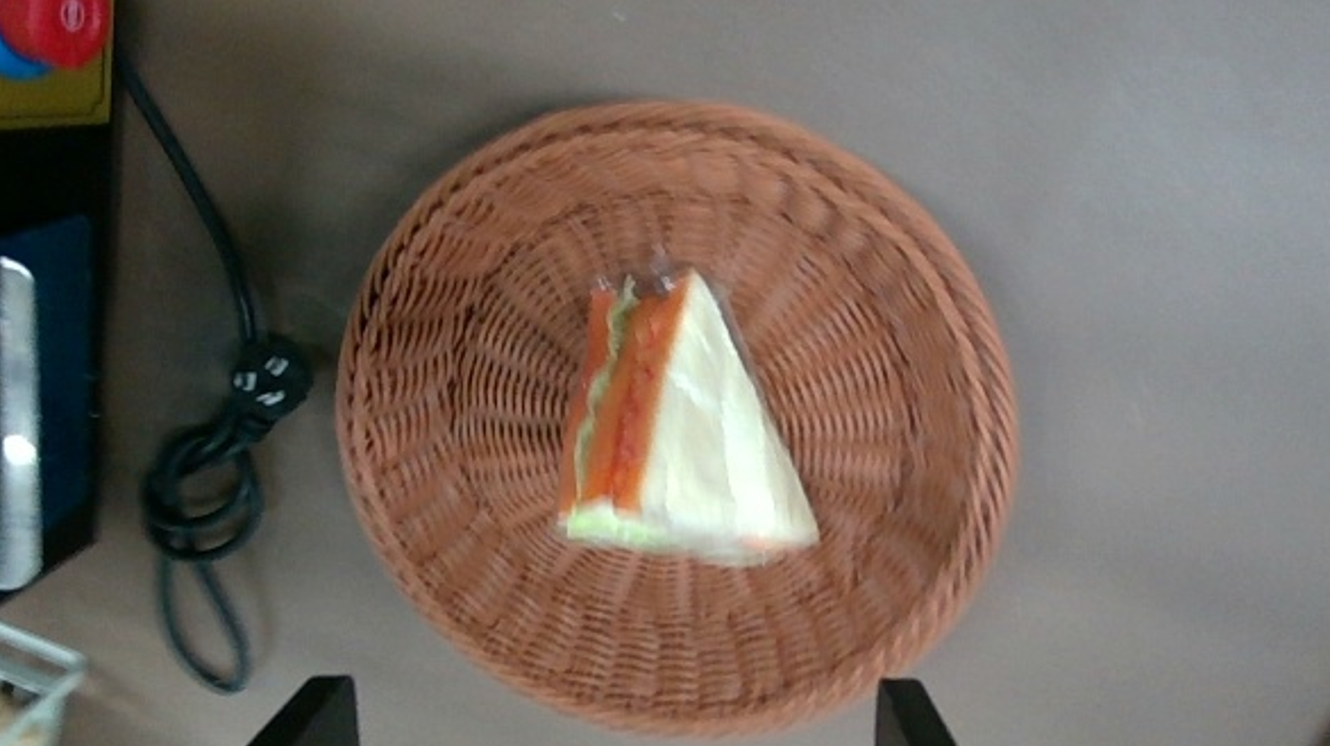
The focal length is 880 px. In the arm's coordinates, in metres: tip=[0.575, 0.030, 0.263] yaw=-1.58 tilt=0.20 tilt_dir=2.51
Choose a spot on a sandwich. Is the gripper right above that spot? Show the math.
Sandwich: pixel (688, 431)
Where the gripper would land: (710, 388)
Offset right in the image ≈ -0.007 m
Offset up in the image ≈ -0.010 m
Image right, in the arm's axes = (cos(yaw), sin(yaw)) = (cos(-1.58), sin(-1.58)) = (-0.009, -1.000)
Image up, in the arm's axes = (-sin(yaw), cos(yaw)) = (1.000, -0.009)
Move = offset right × image right + offset up × image up = -0.007 × (-0.009, -1.000) + (-0.010) × (1.000, -0.009) = (-0.010, 0.007) m
Goal = tip + move = (0.575, 0.030) + (-0.010, 0.007) = (0.565, 0.037) m
Distance to move = √((-0.010)² + 0.007²) = 0.012 m
Lined up (within 0.02 m)? 0.012 < 0.02, so yes
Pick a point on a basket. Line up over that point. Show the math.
Basket: pixel (865, 286)
Where the gripper would land: (710, 388)
Offset right in the image ≈ 0.063 m
Offset up in the image ≈ 0.029 m
Image right, in the arm's axes = (cos(yaw), sin(yaw)) = (cos(-1.58), sin(-1.58)) = (-0.009, -1.000)
Image up, in the arm's axes = (-sin(yaw), cos(yaw)) = (1.000, -0.009)
Move = offset right × image right + offset up × image up = 0.063 × (-0.009, -1.000) + 0.029 × (1.000, -0.009) = (0.028, -0.063) m
Goal = tip + move = (0.575, 0.030) + (0.028, -0.063) = (0.603, -0.033) m
Distance to move = √(0.028² + (-0.063)²) = 0.069 m
Already lined up (within 0.02 m)? 0.069 ≥ 0.02, so no
